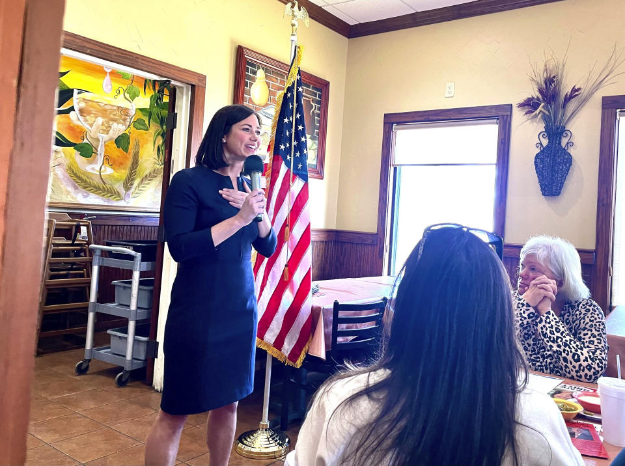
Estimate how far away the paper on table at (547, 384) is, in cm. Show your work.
Edges: (528, 376), (562, 382)
True span ≈ 10.5 cm
Apparent span = √((562 - 528)² + (382 - 376)²) = 35 px
Focal length ≈ 520 px
Distance = focal length · true span / apparent span = 520 · 10.5 / 35 = 156.0 cm
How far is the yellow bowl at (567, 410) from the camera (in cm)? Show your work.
Edges: (557, 398), (569, 420)
True span ≈ 6.6 cm
Apparent span = √((569 - 557)² + (420 - 398)²) = 25 px
Distance = focal length · true span / apparent span = 520 · 6.6 / 25 = 137.3 cm
